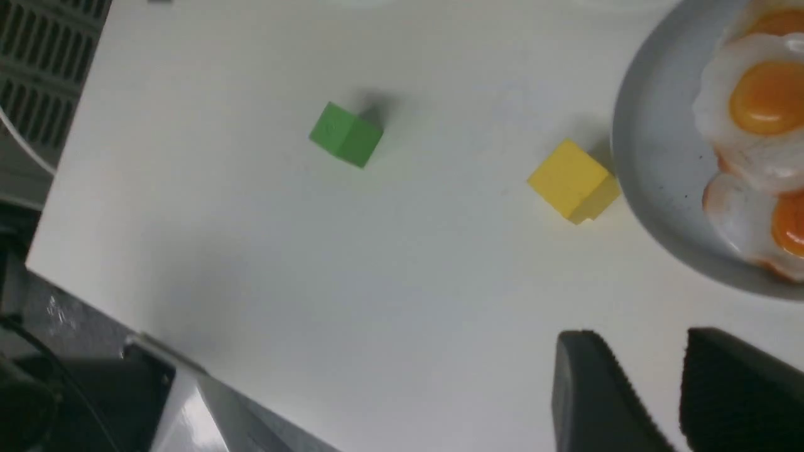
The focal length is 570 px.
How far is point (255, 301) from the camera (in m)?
0.506
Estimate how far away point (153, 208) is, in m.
0.627
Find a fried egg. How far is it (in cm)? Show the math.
Location: (749, 102)
Edges: (748, 36), (748, 182)
Apparent size = 182 − 36 = 146 px
Actual size ≈ 8.1 cm
Distance from the camera = focal length × actual size ÷ apparent size = 570 × 8.1 ÷ 146 = 31.6 cm
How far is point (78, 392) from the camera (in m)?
0.461
